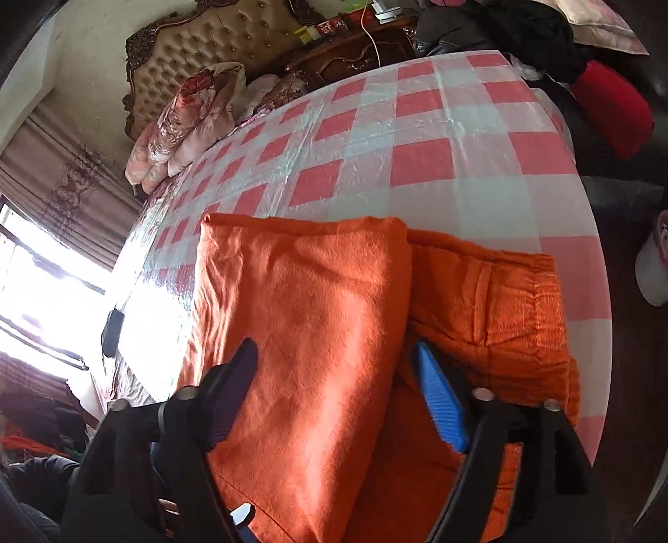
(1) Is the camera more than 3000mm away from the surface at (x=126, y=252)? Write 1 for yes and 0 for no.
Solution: 0
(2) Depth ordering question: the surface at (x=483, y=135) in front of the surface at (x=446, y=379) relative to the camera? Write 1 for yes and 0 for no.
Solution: 0
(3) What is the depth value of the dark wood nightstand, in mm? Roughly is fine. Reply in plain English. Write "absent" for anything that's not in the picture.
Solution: The dark wood nightstand sits 728mm from the camera.
